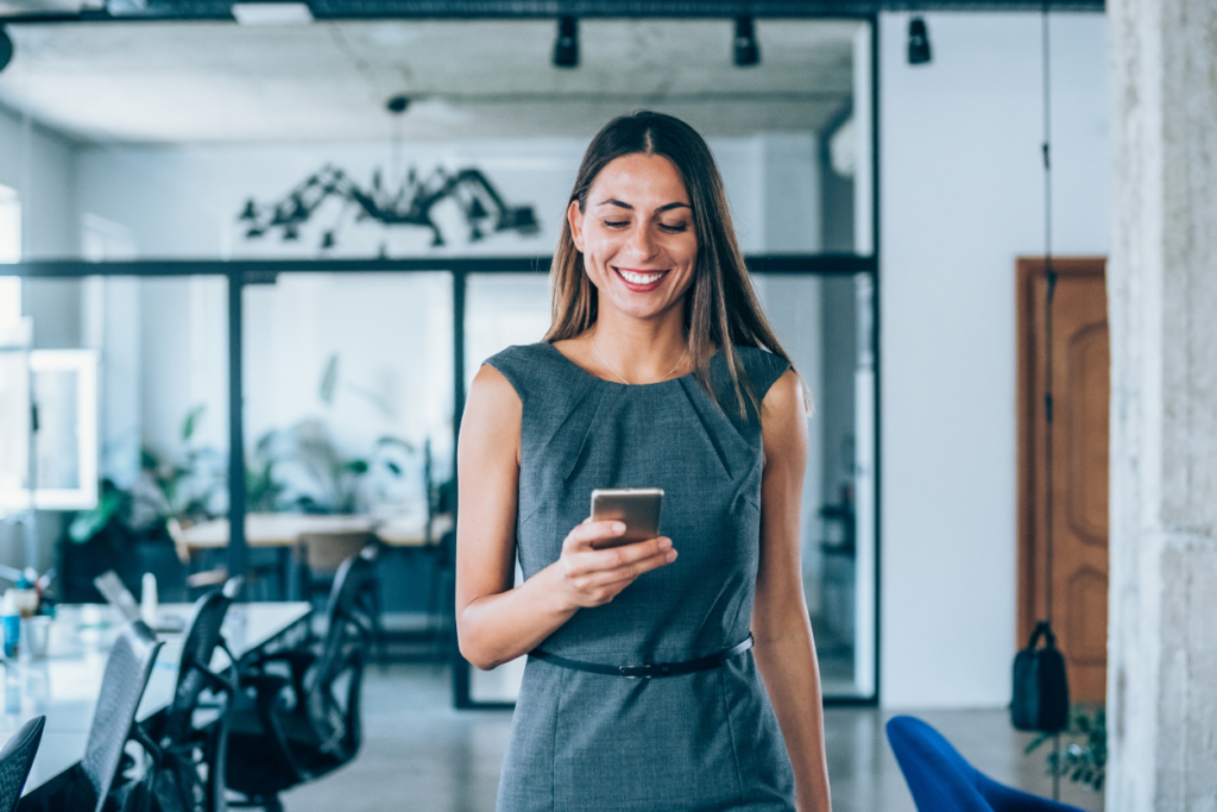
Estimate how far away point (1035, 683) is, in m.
2.823
